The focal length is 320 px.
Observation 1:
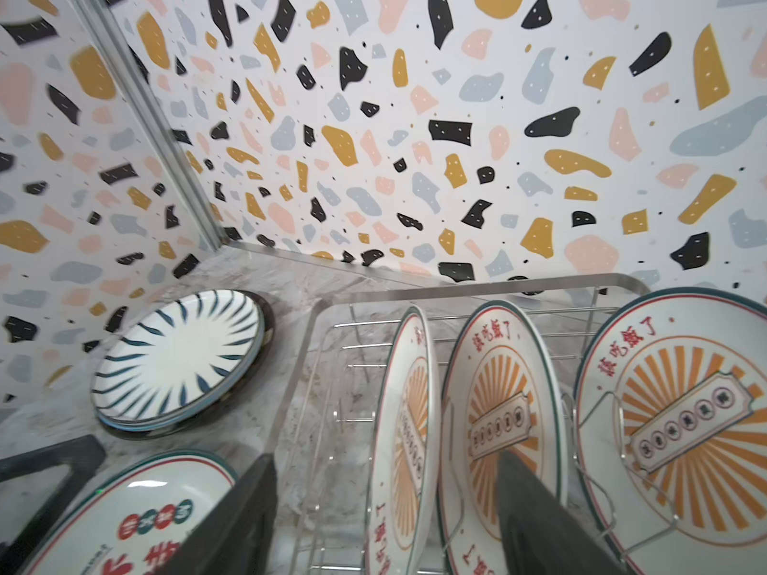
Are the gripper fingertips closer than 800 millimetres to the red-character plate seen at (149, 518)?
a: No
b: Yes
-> b
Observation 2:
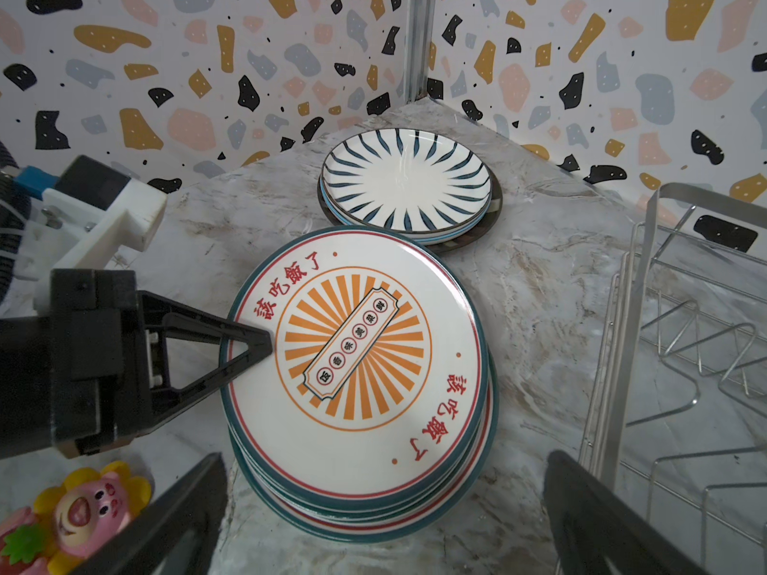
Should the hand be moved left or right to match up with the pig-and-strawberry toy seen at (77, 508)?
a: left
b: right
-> a
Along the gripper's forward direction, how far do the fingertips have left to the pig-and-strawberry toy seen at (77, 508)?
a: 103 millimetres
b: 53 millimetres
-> b
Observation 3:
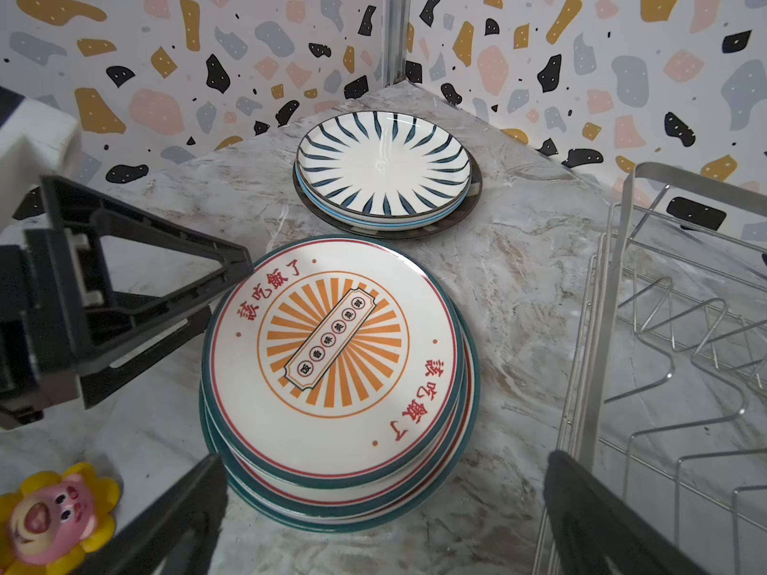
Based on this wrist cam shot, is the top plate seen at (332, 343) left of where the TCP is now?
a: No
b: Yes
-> b
